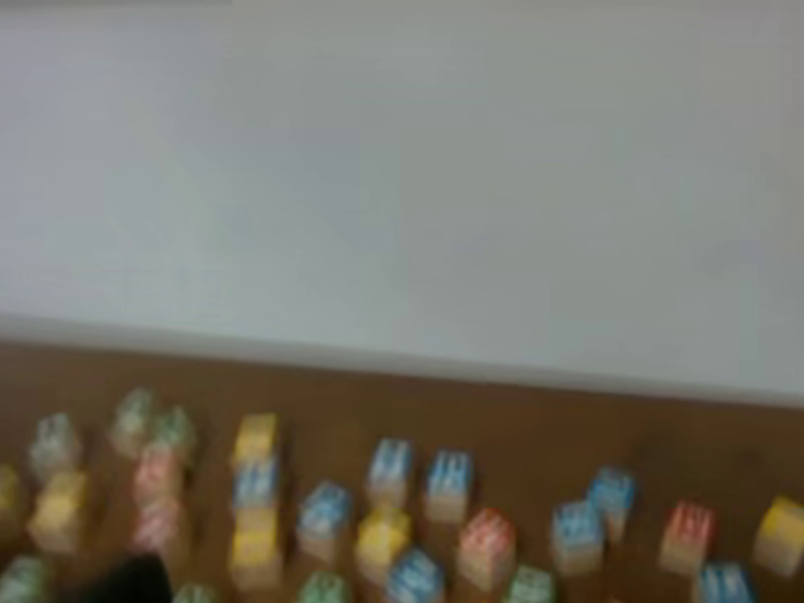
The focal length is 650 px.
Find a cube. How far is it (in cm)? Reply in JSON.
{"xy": [789, 526], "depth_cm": 46.0}
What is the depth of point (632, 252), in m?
0.562
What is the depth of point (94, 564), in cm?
50.2
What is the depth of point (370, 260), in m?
0.627
